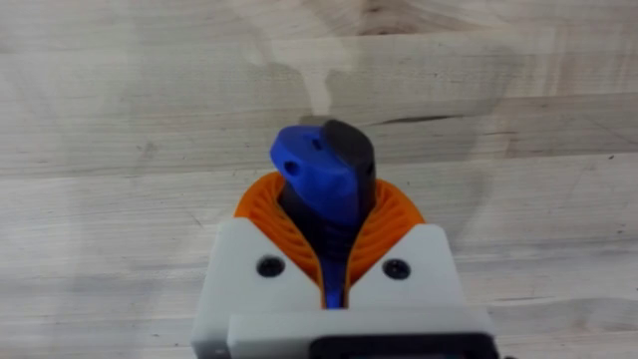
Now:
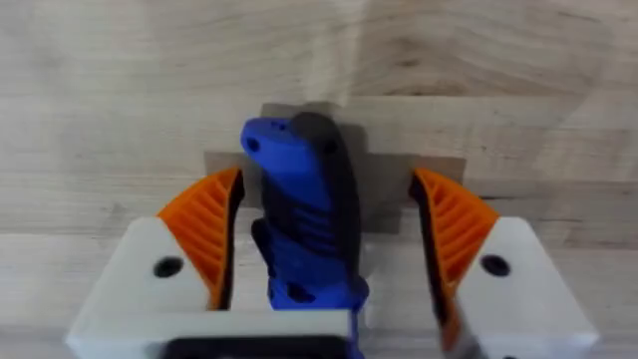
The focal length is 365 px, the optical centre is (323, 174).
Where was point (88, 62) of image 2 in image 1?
[136, 19]
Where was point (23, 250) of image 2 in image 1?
[63, 194]
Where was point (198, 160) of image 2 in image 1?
[219, 98]
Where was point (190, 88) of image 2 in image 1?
[214, 36]
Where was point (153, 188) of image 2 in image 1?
[180, 125]
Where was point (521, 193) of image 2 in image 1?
[468, 111]
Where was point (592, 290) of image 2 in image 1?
[534, 196]
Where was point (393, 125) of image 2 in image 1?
[367, 59]
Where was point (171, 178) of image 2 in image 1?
[196, 114]
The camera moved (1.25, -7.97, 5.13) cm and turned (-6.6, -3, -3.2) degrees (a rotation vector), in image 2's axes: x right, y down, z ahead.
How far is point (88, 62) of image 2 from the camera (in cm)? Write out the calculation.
In image 1: (136, 19)
Lens distortion: small
Without the rotation = (136, 19) rotated by (6.6, 3, 3.2) degrees = (160, -39)
Shift in y = -39 − 62 = -101 px
Pixels from centre = -39 − 174 = -213 px
Depth = (focal length × move down − pixels from centre × move ahead) ÷ shift = (365 × (-7.97) − (-213) × 5.13) ÷ (-101) = (-2909.05 − (-1092.69)) ÷ (-101) = -1816.36 ÷ (-101) = 18.0 cm
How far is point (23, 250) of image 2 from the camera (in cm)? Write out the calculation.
In image 1: (63, 194)
Lens distortion: small
Without the rotation = (63, 194) rotated by (6.6, 3, 3.2) degrees = (91, 138)
Shift in y = 138 − 250 = -112 px
Pixels from centre = 138 − 174 = -36 px
Depth = (focal length × move down − pixels from centre × move ahead) ÷ shift = (365 × (-7.97) − (-36) × 5.13) ÷ (-112) = (-2909.05 − (-184.68)) ÷ (-112) = -2724.37 ÷ (-112) = 24.3 cm
